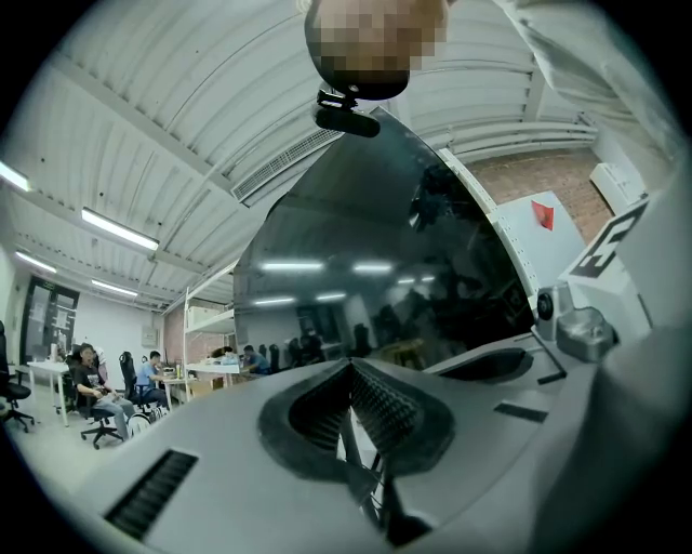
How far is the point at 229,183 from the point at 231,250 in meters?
1.495

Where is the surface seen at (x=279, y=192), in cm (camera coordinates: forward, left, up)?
(151.1, 67.9, 88.9)

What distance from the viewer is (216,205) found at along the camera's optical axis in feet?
5.573

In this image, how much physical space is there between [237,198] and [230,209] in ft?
1.867

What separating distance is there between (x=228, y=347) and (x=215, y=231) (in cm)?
174.1

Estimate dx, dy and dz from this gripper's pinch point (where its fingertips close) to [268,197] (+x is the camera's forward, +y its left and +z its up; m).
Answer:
(1.423, 0.816, 0.903)

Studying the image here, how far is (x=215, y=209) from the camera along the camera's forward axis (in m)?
1.753

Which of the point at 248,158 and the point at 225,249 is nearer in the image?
the point at 248,158

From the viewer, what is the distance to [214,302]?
6.391 feet

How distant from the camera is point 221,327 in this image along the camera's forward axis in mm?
1454

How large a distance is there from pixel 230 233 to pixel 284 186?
4.704 ft

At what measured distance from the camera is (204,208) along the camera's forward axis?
166.8 centimetres

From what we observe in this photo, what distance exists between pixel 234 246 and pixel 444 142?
129.98 inches

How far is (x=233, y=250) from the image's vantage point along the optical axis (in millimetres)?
2606

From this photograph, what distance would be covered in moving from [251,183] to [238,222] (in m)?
0.971

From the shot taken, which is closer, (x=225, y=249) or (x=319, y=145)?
(x=319, y=145)

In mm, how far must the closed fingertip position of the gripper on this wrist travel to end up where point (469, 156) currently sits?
2204

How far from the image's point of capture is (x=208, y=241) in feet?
7.271

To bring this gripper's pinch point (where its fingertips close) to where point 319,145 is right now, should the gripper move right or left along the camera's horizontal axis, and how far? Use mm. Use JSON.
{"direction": "left", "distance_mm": 227}

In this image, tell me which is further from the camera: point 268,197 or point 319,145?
point 268,197

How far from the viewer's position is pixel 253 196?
4.937 ft

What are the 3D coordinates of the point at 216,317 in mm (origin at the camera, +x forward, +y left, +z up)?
(1185, 1120, -354)

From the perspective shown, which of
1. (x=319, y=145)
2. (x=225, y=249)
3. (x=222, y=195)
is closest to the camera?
(x=319, y=145)

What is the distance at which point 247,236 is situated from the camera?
240.8cm

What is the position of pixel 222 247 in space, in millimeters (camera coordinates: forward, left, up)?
(2456, 2171, 533)

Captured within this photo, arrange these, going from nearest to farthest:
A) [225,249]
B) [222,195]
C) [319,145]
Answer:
[319,145] → [222,195] → [225,249]
